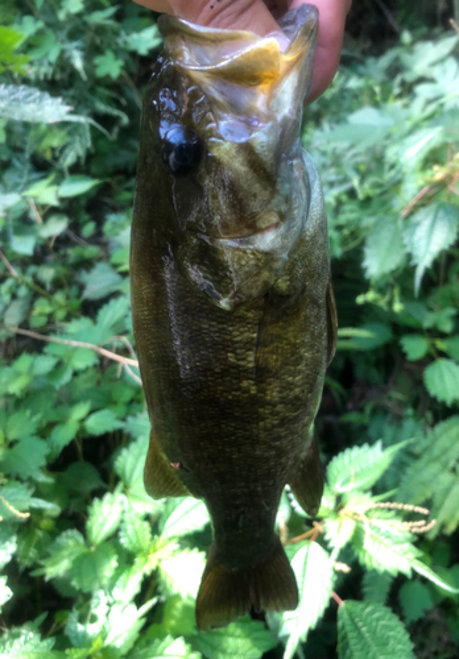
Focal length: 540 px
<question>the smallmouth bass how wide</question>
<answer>about 7.6 cm</answer>
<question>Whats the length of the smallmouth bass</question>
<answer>about 22.5 cm</answer>
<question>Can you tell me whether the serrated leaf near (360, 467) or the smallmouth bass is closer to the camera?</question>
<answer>the smallmouth bass</answer>
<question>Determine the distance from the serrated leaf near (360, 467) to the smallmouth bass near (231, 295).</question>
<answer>about 16.0 cm</answer>
